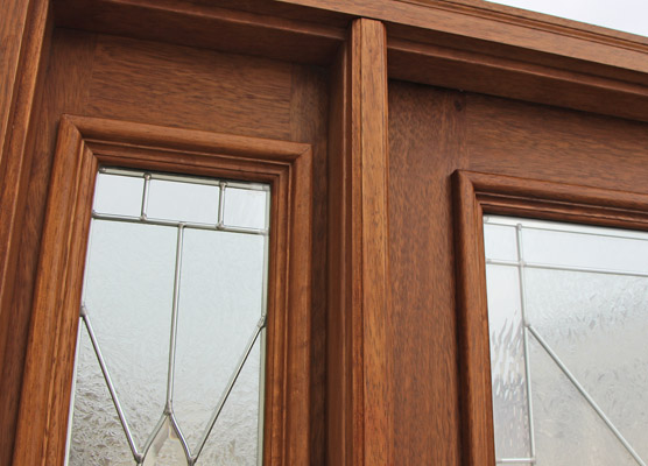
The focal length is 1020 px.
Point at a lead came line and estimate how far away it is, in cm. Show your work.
Pixel: (525, 340)
Endpoints: (518, 224), (532, 457)
Size in pixels = √((532 - 518)² + (457 - 224)²) = 233 px
Real size ≈ 29.0 cm
Depth = focal length · real size / size in pixels = 1020 · 29.0 / 233 = 127.0 cm
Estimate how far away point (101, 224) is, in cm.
117.3
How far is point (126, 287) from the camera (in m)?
1.16
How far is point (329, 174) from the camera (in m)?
1.22
